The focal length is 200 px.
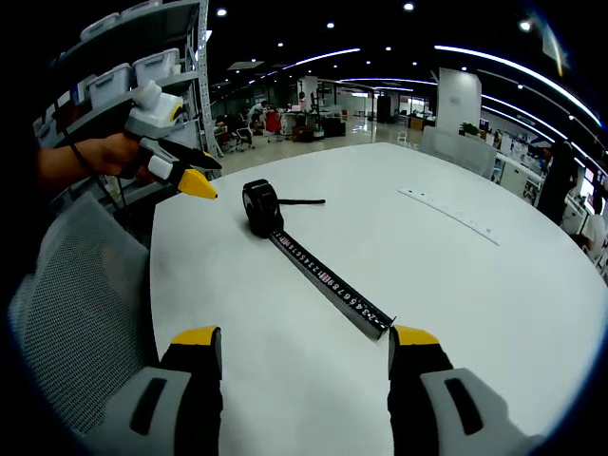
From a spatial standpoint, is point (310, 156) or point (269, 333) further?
point (310, 156)

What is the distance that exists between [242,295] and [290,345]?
0.094 meters

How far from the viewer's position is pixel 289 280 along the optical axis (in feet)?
0.877

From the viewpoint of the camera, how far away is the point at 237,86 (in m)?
4.619

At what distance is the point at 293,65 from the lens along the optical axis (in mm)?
4342

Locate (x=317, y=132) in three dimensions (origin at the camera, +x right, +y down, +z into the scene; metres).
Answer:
(0.244, -2.489, 4.400)

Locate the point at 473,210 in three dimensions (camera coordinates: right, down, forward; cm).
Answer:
(45.9, -7.0, 41.3)

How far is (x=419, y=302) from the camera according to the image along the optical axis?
222 millimetres

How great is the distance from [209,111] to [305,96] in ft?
17.011

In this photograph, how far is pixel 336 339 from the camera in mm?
195

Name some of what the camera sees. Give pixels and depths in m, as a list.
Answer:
- case (258, 203): 0.319 m
- blade (328, 279): 0.250 m

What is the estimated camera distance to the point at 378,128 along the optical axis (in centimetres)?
461.8

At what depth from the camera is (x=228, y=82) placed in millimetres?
4401

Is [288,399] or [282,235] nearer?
[288,399]

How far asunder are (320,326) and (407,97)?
22.864ft

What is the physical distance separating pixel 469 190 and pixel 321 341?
70.6 cm

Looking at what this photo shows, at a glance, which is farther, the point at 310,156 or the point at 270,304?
the point at 310,156

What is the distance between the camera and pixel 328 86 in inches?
191.14
